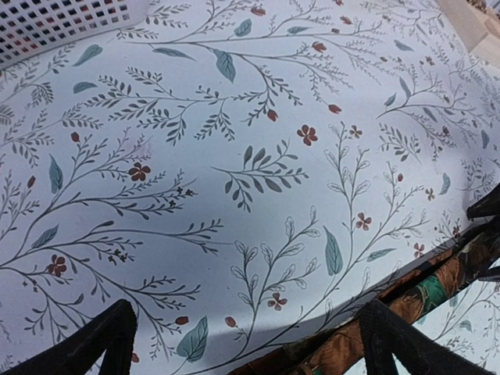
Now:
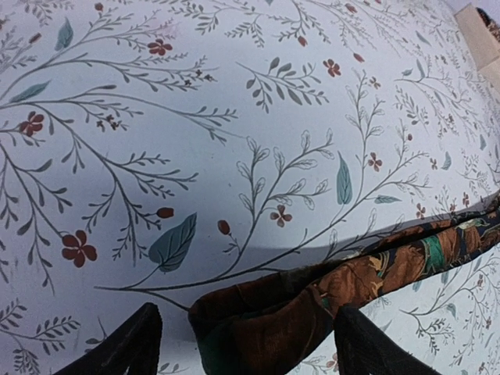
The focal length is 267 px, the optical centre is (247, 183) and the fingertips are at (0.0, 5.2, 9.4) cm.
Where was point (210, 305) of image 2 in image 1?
out of view
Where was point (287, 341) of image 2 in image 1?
out of view
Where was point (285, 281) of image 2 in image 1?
[288, 353]
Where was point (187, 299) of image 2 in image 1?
out of view
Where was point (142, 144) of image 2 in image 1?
[149, 270]
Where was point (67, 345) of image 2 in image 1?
out of view
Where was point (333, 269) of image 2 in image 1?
[325, 340]
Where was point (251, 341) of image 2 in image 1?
out of view
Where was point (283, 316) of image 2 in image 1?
out of view
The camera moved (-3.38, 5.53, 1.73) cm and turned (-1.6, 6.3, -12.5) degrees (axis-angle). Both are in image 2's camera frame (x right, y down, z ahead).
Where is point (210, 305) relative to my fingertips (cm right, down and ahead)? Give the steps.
Same point in image 1: out of view, so can't triangulate
Depth by eye ≈ 11.5 cm
Right of the camera ≈ -1.7 cm
Down from the camera ≈ 5.7 cm
From the fingertips = (right, down, depth) - fingertips = (-1.7, 5.7, 11.5) - (0.0, 5.2, 9.4) = (-1.7, 0.5, 2.1) cm
Between the fingers? no
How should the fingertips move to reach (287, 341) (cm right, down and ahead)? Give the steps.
Same point in image 1: out of view, so can't triangulate
Depth by eye ≈ 9.1 cm
Right of the camera ≈ 1.5 cm
Down from the camera ≈ 6.2 cm
From the fingertips = (right, down, depth) - fingertips = (1.5, 6.2, 9.1) - (0.0, 5.2, 9.4) = (1.5, 1.0, -0.3) cm
Between the fingers? yes
